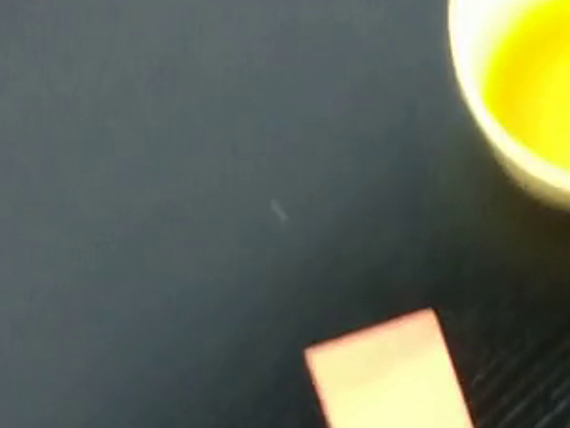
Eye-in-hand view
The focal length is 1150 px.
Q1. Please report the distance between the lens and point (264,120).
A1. 15.3 inches

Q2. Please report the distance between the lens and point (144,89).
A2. 15.6 inches

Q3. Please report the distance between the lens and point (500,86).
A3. 14.4 inches

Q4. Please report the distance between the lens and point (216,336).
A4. 14.9 inches

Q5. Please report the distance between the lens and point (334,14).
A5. 15.4 inches

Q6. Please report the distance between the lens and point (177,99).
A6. 15.5 inches

